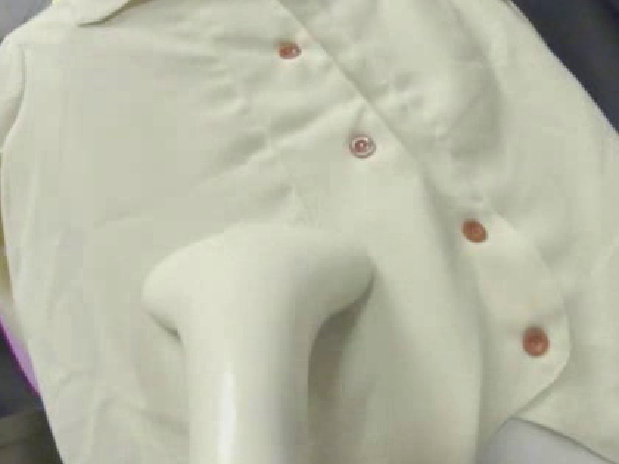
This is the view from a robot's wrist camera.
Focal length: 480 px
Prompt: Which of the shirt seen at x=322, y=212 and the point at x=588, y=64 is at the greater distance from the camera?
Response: the point at x=588, y=64

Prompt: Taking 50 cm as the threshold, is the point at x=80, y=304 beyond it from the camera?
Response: no

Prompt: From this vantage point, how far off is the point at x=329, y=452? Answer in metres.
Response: 0.210 m

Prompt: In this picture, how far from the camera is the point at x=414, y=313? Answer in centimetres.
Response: 23.5 cm

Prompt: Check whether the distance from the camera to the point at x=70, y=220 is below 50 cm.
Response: yes

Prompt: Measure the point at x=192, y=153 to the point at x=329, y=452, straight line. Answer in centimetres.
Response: 20.4 cm

